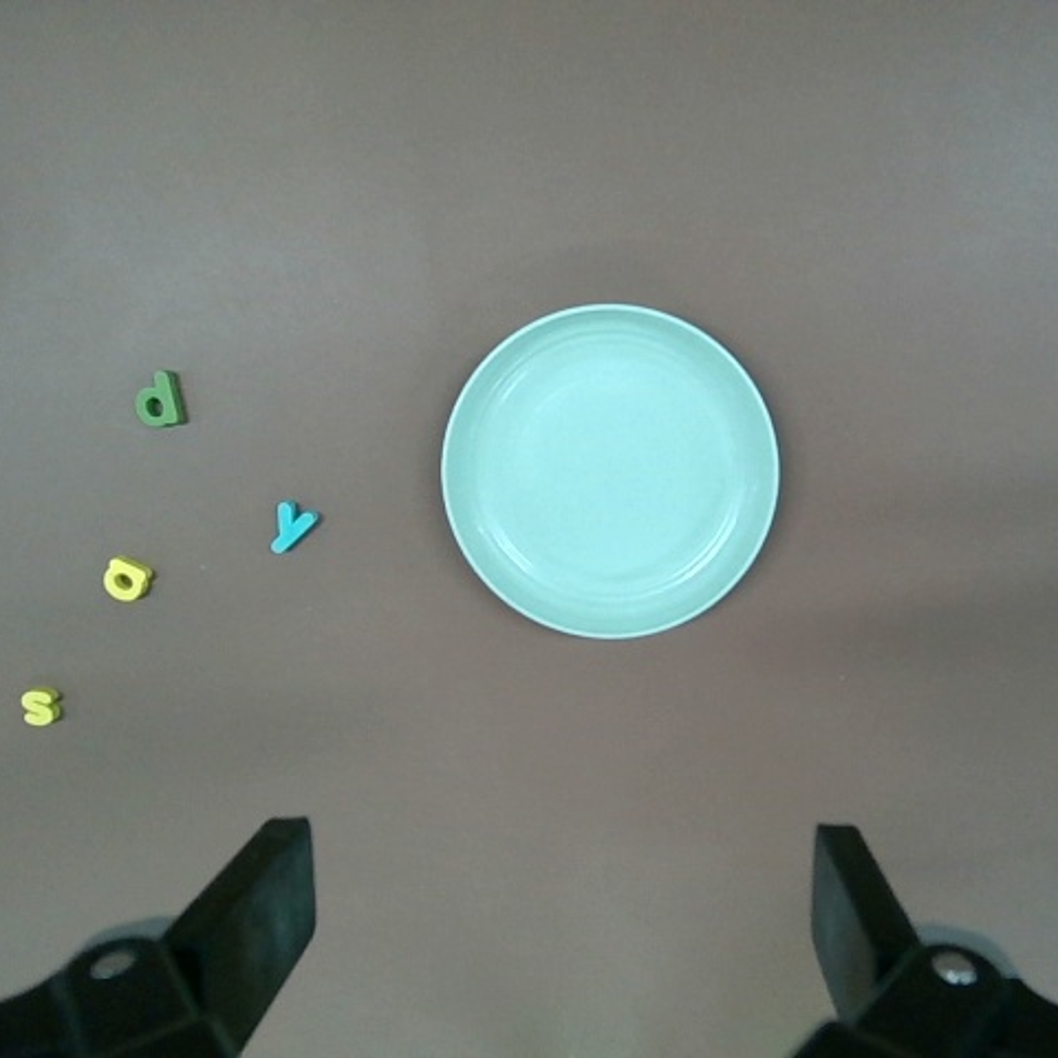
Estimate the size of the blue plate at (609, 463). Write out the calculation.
True span ≈ 19.8 cm
Opposite edges: (441, 471), (776, 471)
Span in the image = 776 - 441 = 335 px
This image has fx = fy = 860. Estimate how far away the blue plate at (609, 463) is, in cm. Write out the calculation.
Depth = focal length × true span / span in the image = 860 × 19.8 / 335 = 50.8 cm
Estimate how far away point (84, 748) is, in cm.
57.2
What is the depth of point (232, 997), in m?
0.119
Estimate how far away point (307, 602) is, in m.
0.548
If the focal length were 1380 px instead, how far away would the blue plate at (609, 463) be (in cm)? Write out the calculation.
Depth = focal length × true span / span in the image = 1380 × 19.8 / 335 = 81.6 cm
